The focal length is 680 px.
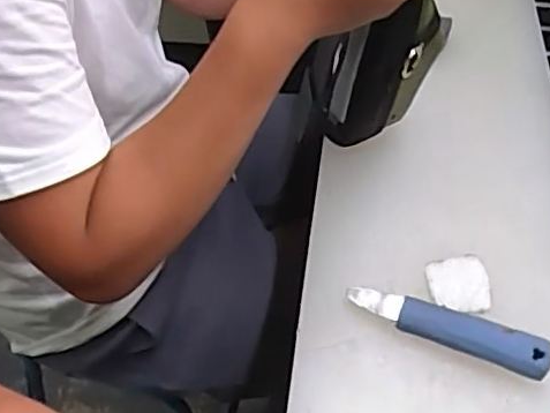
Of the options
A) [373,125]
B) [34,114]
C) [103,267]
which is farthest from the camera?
[373,125]

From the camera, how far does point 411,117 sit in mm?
687

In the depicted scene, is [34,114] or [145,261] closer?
[34,114]

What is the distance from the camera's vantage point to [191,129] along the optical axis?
1.493 feet

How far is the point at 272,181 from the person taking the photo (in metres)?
0.902

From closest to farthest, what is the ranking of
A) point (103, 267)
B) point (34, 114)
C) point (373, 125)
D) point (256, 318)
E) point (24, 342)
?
point (34, 114), point (103, 267), point (373, 125), point (24, 342), point (256, 318)

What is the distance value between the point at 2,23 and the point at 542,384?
448 millimetres

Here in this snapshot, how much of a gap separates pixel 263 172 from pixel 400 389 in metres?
0.435

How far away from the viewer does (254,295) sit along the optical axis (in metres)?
0.817

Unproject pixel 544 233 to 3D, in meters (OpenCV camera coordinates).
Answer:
(0.233, 0.023, 0.593)

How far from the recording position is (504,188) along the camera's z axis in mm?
617

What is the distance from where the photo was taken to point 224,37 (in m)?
0.457

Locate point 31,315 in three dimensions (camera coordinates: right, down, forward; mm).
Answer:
(-248, 111, 683)

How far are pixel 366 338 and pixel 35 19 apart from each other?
33.4cm

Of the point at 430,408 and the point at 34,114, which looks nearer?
the point at 34,114

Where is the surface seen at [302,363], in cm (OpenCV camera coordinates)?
(2.1, 12.0, 52.0)

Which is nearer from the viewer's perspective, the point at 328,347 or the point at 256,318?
the point at 328,347

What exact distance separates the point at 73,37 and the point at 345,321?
297mm

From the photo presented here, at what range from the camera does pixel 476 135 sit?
2.117 feet

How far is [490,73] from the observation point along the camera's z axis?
2.197 ft

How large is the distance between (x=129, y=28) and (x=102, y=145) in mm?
124

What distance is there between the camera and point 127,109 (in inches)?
23.19
